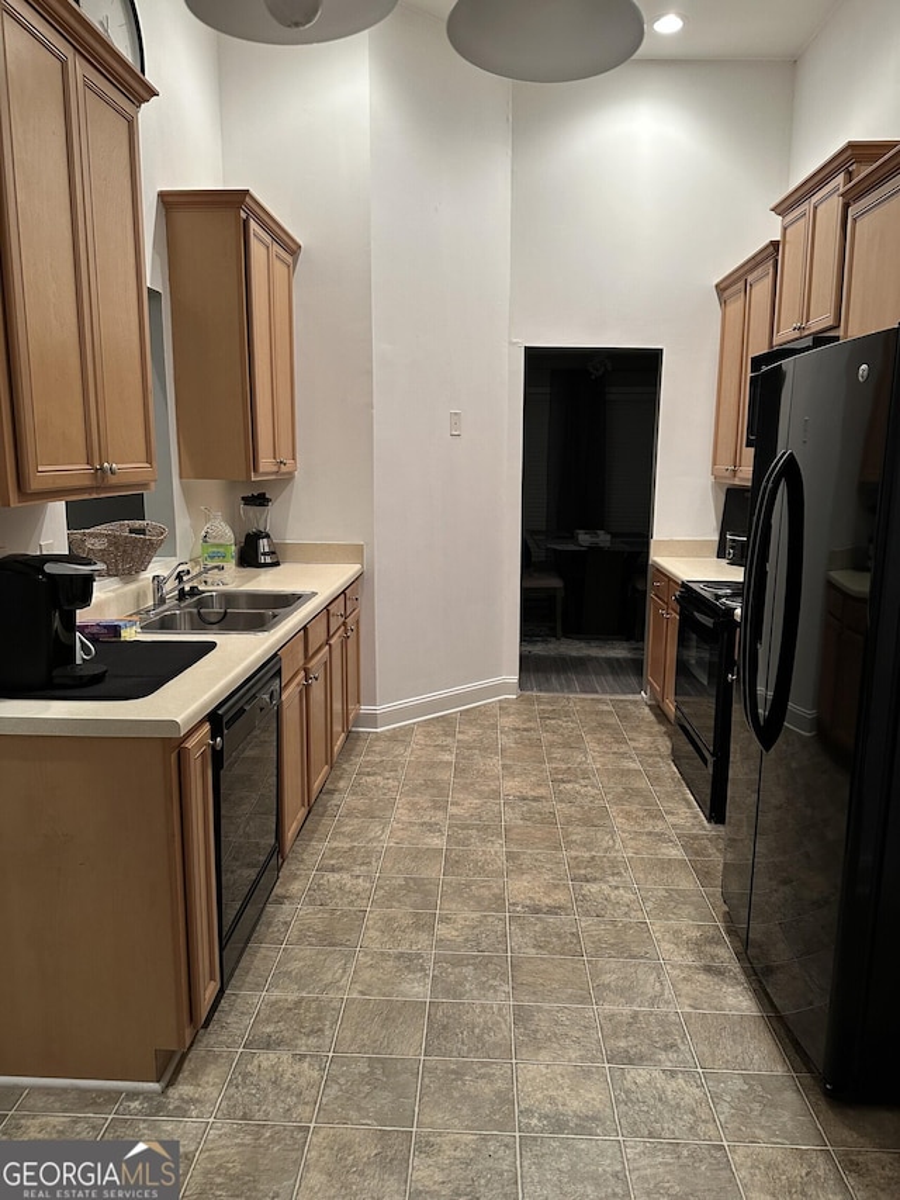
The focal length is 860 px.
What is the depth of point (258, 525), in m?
4.379
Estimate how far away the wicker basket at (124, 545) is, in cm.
313.1
